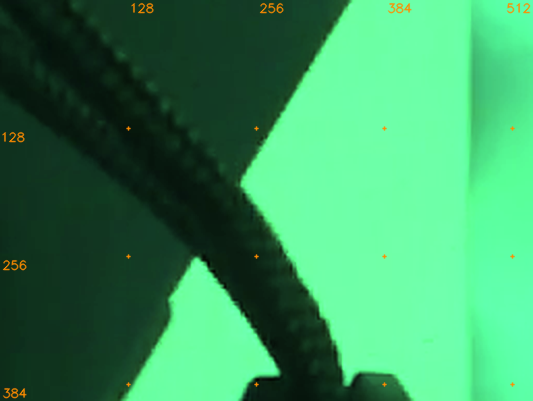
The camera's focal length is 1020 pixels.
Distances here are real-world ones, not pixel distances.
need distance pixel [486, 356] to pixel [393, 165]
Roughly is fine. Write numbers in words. Ninety-eight millimetres
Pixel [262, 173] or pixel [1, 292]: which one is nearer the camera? Pixel [1, 292]
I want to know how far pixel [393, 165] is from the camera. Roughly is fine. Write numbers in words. Three hundred seventy-seven millimetres
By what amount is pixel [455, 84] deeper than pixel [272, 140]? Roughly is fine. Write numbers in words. Eighty-eight millimetres
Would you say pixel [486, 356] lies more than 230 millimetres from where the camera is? Yes
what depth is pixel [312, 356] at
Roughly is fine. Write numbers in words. One hundred six millimetres
